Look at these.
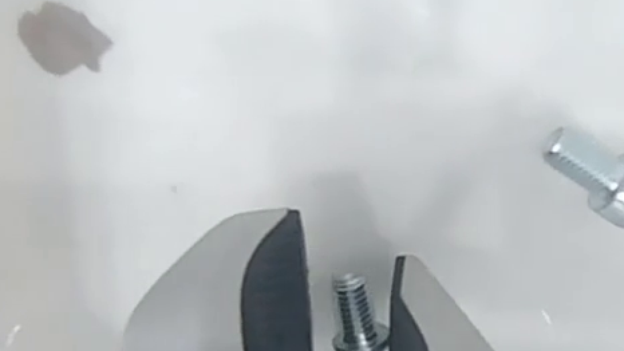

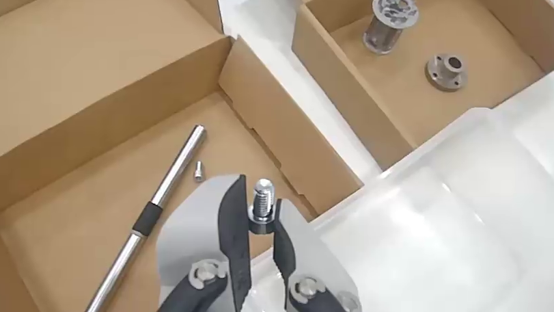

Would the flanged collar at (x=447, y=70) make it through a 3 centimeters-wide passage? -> Nope.
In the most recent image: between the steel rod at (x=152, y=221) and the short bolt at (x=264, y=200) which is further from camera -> steel rod
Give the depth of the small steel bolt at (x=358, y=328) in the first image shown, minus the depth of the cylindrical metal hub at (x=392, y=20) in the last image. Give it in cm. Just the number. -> -23.5
